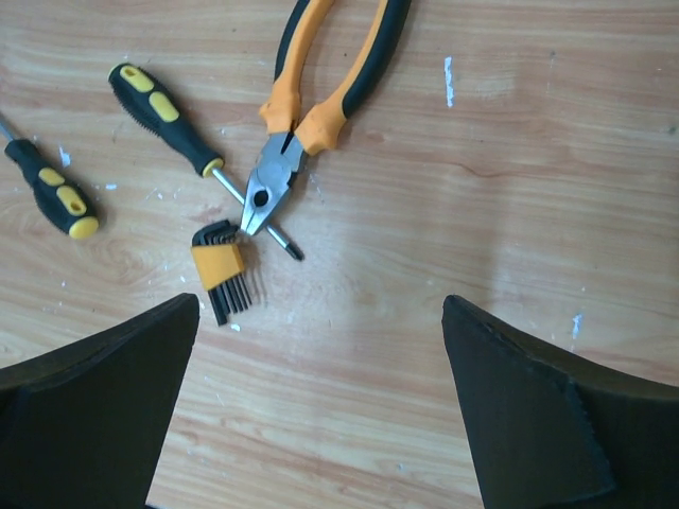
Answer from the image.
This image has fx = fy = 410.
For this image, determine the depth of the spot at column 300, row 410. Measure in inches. 9.8 in
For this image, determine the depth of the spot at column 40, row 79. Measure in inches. 10.9 in
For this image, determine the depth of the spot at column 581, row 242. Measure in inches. 8.1 in
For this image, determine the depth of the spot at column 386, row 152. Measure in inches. 8.9 in
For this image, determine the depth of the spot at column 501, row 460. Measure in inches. 3.9 in
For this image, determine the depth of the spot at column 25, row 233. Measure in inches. 11.4 in
